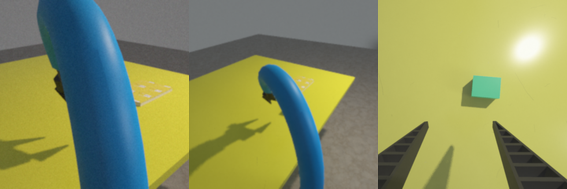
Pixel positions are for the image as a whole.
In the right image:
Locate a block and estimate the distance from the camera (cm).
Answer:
[485, 87], 19.4 cm

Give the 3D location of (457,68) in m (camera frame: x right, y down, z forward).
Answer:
(-0.031, -0.049, 0.224)

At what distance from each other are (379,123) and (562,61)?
0.362m

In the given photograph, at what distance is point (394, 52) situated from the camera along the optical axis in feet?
0.724

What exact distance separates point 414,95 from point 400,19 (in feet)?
0.514

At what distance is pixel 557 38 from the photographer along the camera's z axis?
237mm

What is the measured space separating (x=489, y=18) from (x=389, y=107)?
25.8 centimetres

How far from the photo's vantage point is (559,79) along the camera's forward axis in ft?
0.758

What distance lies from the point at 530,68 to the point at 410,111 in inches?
9.44

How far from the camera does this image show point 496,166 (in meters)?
0.214

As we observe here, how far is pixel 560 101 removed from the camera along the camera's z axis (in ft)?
0.748

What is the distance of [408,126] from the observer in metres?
0.212

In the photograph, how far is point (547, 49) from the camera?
0.234 meters

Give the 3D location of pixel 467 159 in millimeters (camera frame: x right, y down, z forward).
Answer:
(-10, 118, 213)

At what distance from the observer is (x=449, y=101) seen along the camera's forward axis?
0.219 metres
